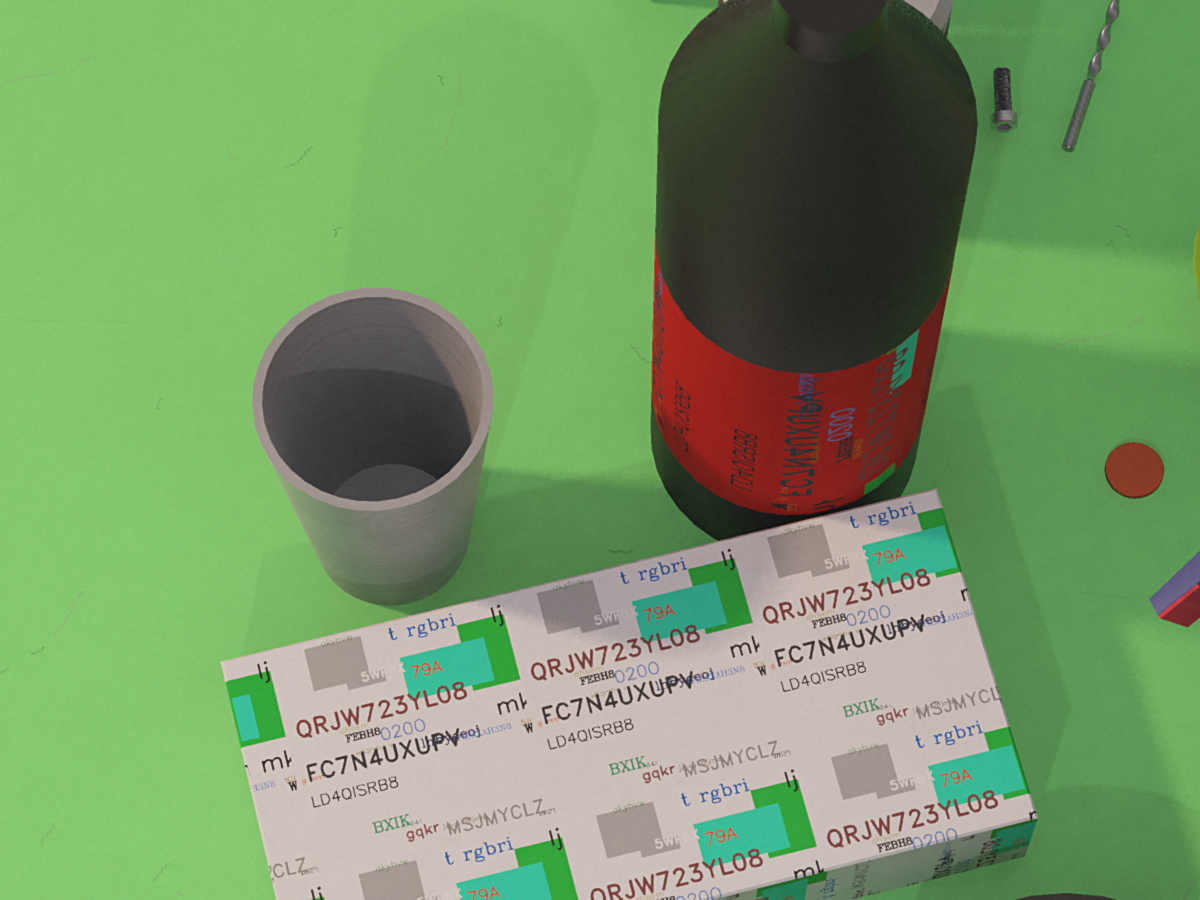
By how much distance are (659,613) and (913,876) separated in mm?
114

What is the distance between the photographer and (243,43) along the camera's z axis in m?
1.39

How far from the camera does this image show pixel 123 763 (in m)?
1.29

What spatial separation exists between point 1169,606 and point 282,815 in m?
0.28

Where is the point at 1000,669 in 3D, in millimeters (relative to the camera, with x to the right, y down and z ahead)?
(129, 70, 1304)

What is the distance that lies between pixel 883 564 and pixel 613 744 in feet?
0.34

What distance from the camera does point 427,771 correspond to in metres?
1.25

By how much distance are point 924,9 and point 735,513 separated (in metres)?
0.17

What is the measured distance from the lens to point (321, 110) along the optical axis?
137.8 cm

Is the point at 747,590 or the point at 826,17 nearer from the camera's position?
the point at 826,17

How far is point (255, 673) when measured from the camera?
125.8 centimetres

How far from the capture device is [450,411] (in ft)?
4.18

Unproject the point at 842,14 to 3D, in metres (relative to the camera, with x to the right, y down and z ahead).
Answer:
(0.062, -0.112, 1.042)

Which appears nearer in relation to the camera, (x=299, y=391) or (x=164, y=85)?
(x=299, y=391)

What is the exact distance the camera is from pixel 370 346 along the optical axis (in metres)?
1.25

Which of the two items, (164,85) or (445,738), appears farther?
(164,85)

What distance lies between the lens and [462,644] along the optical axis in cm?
126.1
